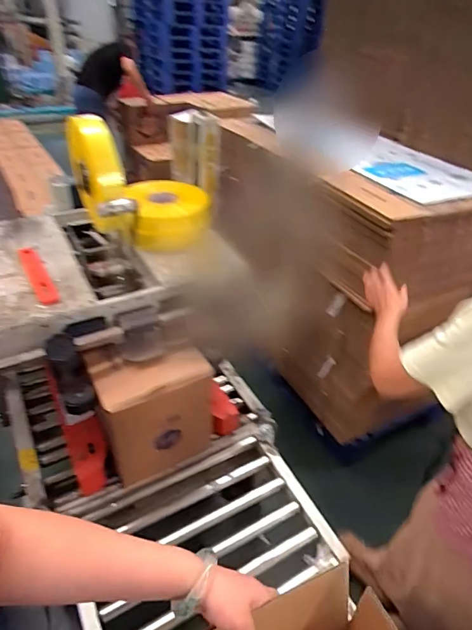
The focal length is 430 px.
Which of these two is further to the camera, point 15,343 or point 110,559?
point 15,343

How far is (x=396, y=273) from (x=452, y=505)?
0.674m

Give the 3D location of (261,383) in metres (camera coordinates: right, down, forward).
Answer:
(0.121, 0.331, 2.050)

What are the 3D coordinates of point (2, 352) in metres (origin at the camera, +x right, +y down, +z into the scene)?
(-0.504, 0.081, 0.919)

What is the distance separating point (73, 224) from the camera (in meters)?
1.319

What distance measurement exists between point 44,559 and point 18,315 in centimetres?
62.7

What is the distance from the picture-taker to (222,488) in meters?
1.172

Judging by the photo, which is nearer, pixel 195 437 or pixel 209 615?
pixel 209 615

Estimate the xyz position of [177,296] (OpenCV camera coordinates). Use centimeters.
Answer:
(-14.9, -4.6, 108.0)

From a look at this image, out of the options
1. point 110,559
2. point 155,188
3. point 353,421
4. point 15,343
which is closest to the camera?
point 110,559

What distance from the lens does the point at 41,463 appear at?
3.907 feet

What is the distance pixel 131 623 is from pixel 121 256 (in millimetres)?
868

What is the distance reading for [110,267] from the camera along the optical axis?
112.1cm

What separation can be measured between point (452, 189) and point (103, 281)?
1147mm

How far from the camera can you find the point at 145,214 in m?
1.149

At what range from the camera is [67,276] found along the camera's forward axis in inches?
43.30

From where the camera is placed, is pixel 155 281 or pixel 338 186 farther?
pixel 338 186

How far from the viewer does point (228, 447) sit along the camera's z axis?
49.65 inches

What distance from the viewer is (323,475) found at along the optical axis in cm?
183.0

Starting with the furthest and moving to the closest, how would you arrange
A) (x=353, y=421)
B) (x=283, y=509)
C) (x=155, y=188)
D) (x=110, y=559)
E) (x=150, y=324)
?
(x=353, y=421) → (x=155, y=188) → (x=283, y=509) → (x=150, y=324) → (x=110, y=559)

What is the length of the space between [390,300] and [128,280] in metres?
0.668

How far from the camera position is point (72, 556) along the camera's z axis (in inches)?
17.94

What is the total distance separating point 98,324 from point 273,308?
0.887m
